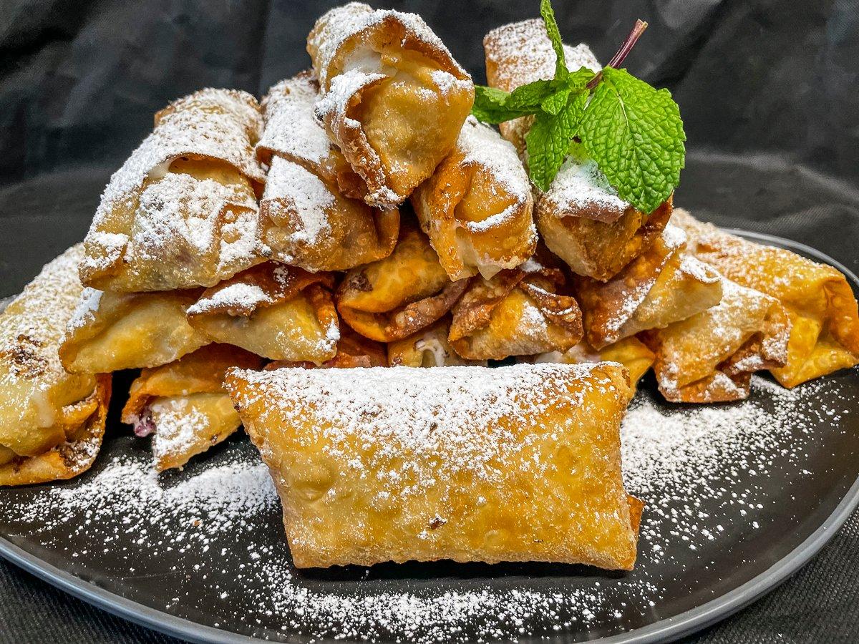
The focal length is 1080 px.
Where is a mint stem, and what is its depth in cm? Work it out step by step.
Pixel: (621, 51)
Edge pixels: (590, 89), (646, 22)
Apparent size = √((646 - 590)² + (89 - 22)²) = 87 px
Physical size ≈ 2.3 cm
Depth = focal length · physical size / apparent size = 1080 · 2.3 / 87 = 28.6 cm
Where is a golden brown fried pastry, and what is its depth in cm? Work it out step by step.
Pixel: (447, 463)
Edge pixels: (254, 442), (622, 480)
Apparent size = √((622 - 254)² + (480 - 442)²) = 370 px
Physical size ≈ 8.3 cm
Depth = focal length · physical size / apparent size = 1080 · 8.3 / 370 = 24.2 cm
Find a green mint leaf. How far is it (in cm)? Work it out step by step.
Pixel: (635, 137)
Edge pixels: (609, 67), (658, 205)
Apparent size = √((658 - 609)² + (205 - 67)²) = 146 px
Physical size ≈ 3.6 cm
Depth = focal length · physical size / apparent size = 1080 · 3.6 / 146 = 26.6 cm
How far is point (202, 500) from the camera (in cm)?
27.5
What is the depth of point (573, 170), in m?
0.275
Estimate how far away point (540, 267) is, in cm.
28.5
